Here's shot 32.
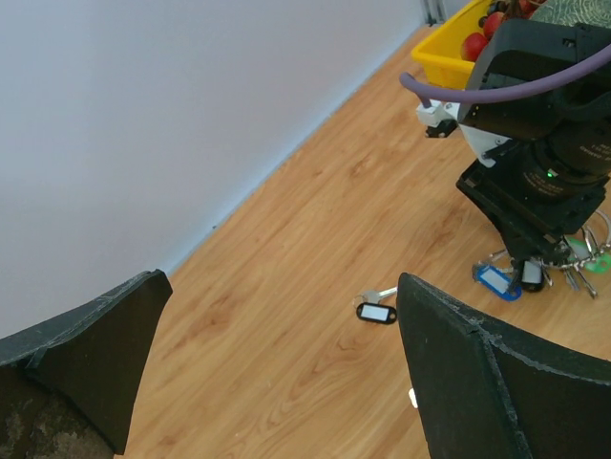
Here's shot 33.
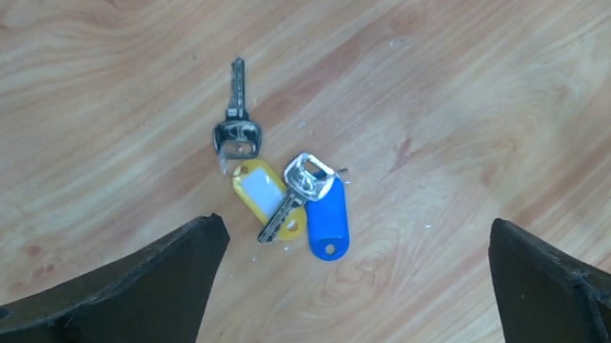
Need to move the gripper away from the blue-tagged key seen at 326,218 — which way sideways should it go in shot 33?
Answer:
right
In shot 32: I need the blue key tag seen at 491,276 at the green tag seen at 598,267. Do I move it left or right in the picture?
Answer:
right
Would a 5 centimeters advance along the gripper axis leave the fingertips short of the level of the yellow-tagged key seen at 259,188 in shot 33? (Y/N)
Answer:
Y
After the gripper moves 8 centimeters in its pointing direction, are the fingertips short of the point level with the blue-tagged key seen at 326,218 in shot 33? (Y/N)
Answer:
N
